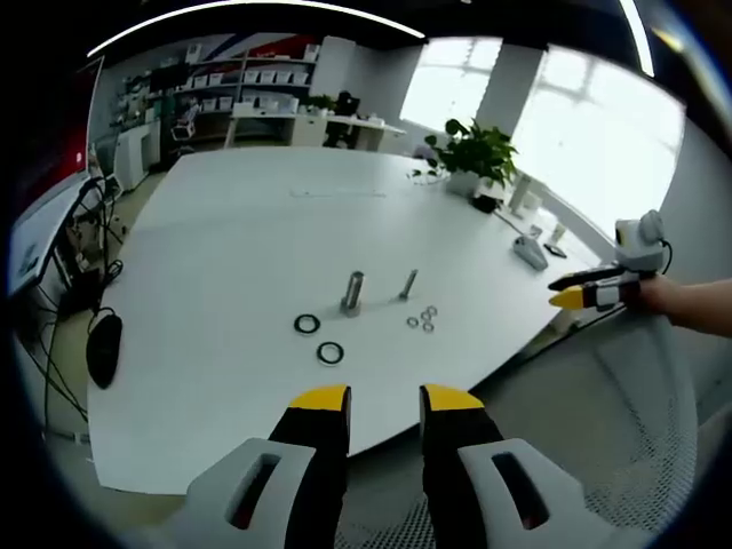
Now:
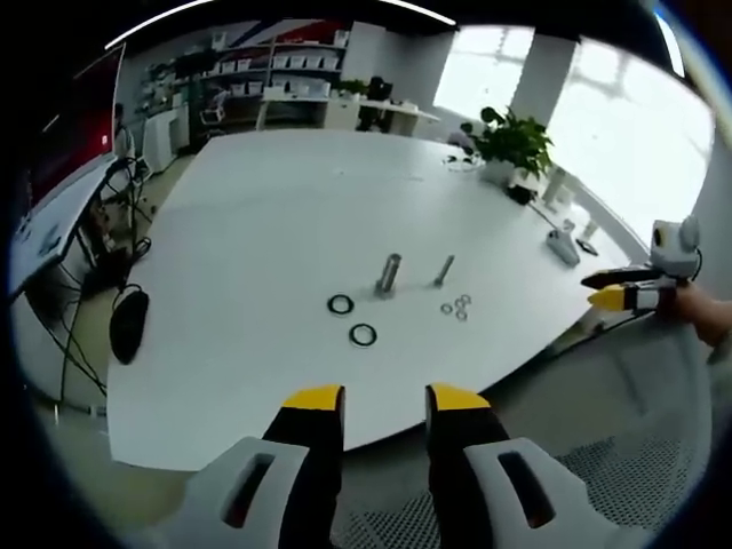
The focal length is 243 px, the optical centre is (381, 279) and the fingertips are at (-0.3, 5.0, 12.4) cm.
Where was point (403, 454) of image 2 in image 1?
[383, 467]
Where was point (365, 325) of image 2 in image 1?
[332, 343]
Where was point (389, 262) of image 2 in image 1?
[352, 280]
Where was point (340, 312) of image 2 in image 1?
[306, 332]
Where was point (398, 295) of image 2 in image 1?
[363, 312]
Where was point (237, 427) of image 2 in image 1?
[216, 448]
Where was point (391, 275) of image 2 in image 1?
[355, 292]
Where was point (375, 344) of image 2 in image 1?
[342, 362]
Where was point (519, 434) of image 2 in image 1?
[511, 435]
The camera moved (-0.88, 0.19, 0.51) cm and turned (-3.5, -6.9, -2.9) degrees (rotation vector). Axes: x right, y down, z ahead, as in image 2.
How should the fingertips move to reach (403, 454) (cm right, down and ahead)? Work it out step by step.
In image 1: (383, 467)
Lens distortion: too large to triangulate
Estimated depth ~ 21.0 cm
Right of the camera ~ 2.3 cm
Down from the camera ~ 18.8 cm
Offset = (right, down, depth) - fingertips = (2.3, 18.8, 21.0) - (-0.3, 5.0, 12.4) = (2.6, 13.8, 8.6) cm
Between the fingers? no
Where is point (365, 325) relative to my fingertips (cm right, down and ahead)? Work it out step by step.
In image 1: (332, 343)
Lens distortion: small
Corrected for the turn = (332, 343) rotated by (3.5, 6.9, 2.9) degrees = (360, 325)
Parallax in x = 360 - 365 = -5 px, too small to triangulate
Estimated depth ~ 30.7 cm
Right of the camera = (x - centre x) * depth / focal length = (365 - 381) * 30.7 / 243 = -2.0 cm
Down from the camera = (y - centre y) * depth / focal length = (325 - 279) * 30.7 / 243 = 5.8 cm
Offset = (right, down, depth) - fingertips = (-2.0, 5.8, 30.7) - (-0.3, 5.0, 12.4) = (-1.7, 0.8, 18.3) cm
Between the fingers? no
